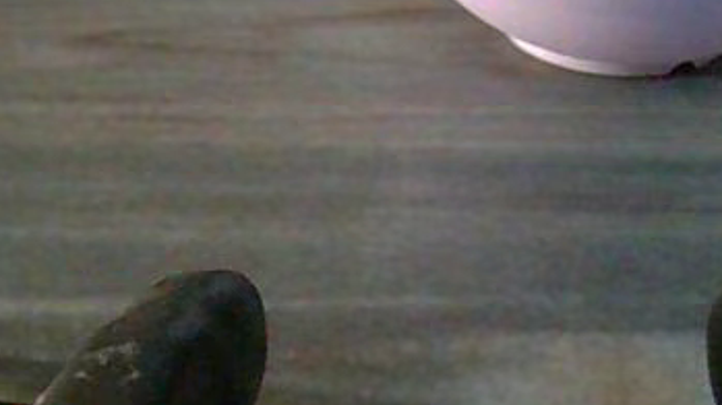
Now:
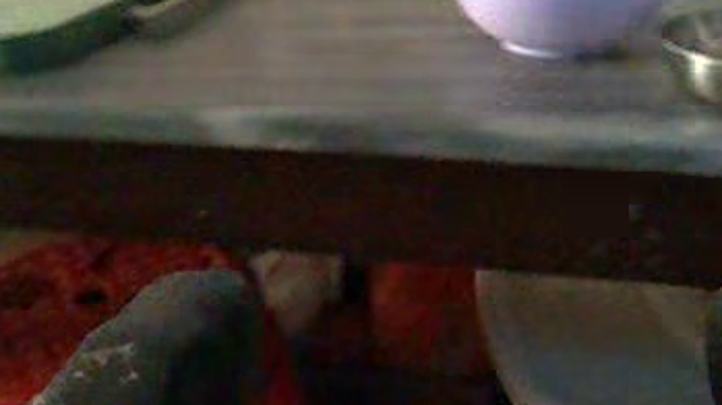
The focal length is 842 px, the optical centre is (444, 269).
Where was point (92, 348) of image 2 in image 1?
on the gripper
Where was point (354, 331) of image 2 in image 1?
hidden
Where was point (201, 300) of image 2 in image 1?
on the gripper
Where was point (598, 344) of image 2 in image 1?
hidden
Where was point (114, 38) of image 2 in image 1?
out of view
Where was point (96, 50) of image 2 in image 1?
out of view
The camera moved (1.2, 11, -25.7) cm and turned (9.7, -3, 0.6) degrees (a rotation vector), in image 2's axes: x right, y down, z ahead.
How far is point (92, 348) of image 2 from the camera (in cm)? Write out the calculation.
Same point in image 1: it moves with the camera, so can't triangulate
Depth by eye ≈ 7.6 cm
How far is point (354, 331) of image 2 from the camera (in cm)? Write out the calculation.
Same point in image 1: hidden, so can't triangulate
Depth by eye ≈ 106.9 cm
